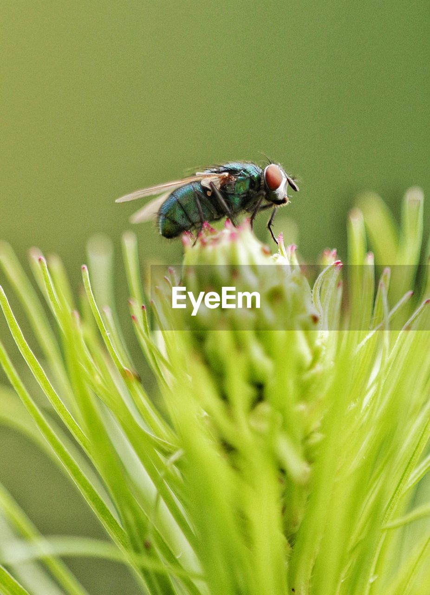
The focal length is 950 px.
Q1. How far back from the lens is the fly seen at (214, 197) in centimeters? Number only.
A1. 5.9

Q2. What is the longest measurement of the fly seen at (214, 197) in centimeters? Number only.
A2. 1.1

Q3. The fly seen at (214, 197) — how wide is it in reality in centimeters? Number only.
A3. 0.3

